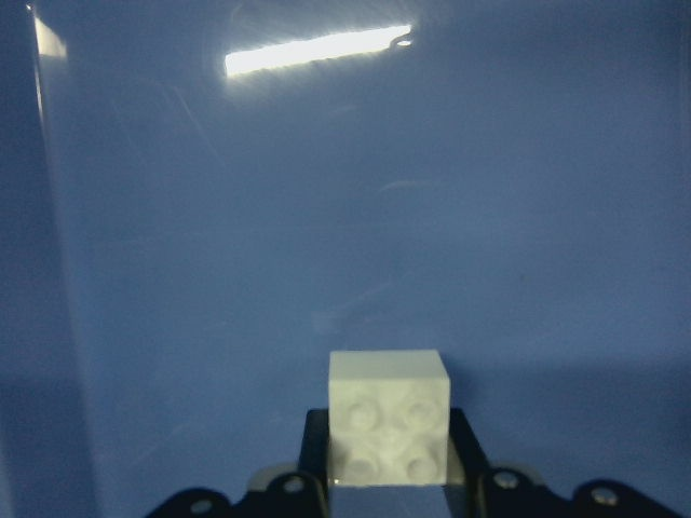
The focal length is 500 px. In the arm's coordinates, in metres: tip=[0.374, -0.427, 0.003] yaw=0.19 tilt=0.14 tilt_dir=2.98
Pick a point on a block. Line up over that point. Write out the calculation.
Block: pixel (390, 396)
Spot straight below the gripper: (384, 439)
Offset right in the image: about 0.004 m
Offset up in the image: about 0.024 m
Image right, in the arm's axes = (cos(yaw), sin(yaw)) = (cos(0.19), sin(0.19)) = (0.982, 0.189)
Image up, in the arm's axes = (-sin(yaw), cos(yaw)) = (-0.189, 0.982)
Move = offset right * image right + offset up * image up = 0.004 * (0.982, 0.189) + 0.024 * (-0.189, 0.982) = (-0.001, 0.024) m
New position = tip + move = (0.374, -0.427) + (-0.001, 0.024) = (0.373, -0.403) m
Length of the move = sqrt((-0.001)^2 + 0.024^2) = 0.024 m
Already lined up (within 0.02 m)? 0.024 >= 0.02, so no
